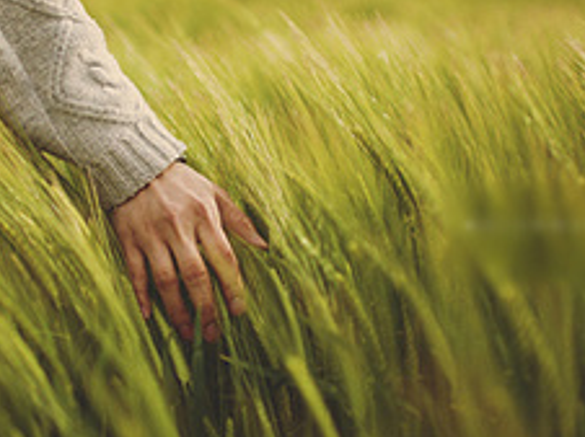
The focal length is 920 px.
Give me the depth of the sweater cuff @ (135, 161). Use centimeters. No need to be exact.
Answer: 83 centimeters
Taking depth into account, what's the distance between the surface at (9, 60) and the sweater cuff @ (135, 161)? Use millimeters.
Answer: 154 millimeters
